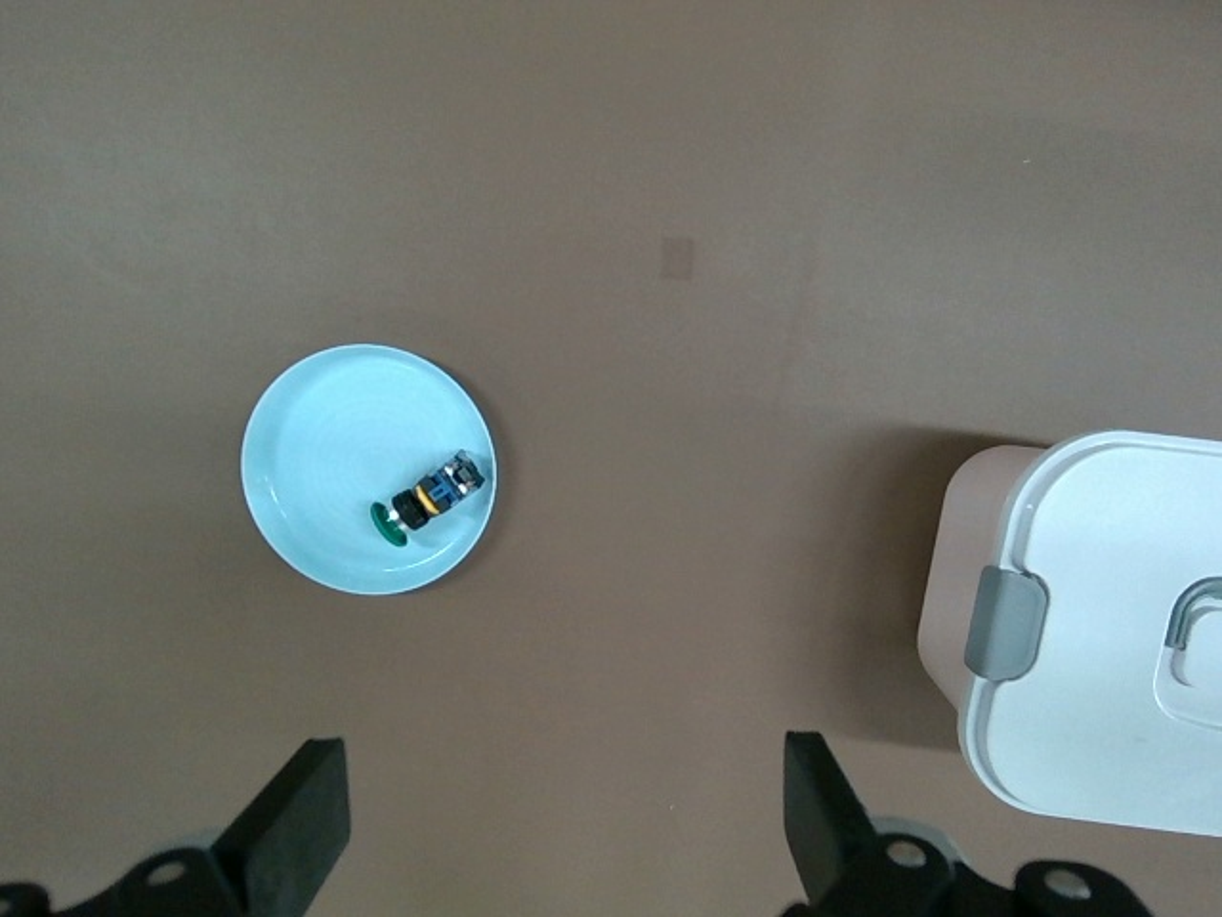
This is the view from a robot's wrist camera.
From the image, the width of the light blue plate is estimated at 184 mm.
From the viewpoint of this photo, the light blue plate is 545 mm away.
